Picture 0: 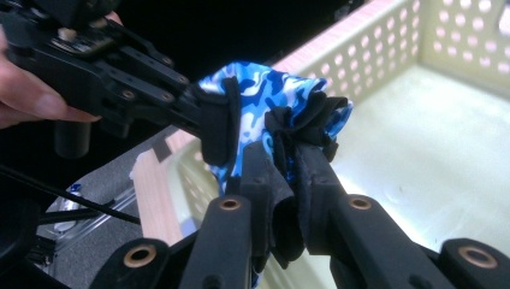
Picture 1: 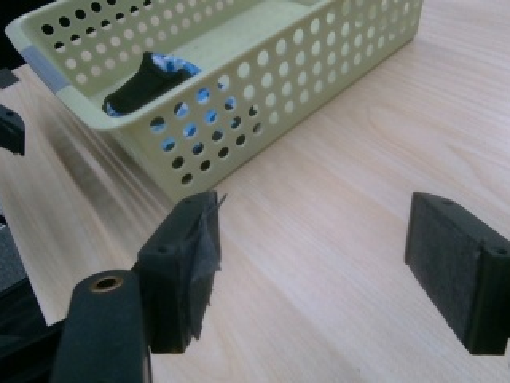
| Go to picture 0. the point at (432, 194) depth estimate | 20.3 cm |
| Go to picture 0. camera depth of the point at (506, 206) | 18.1 cm |
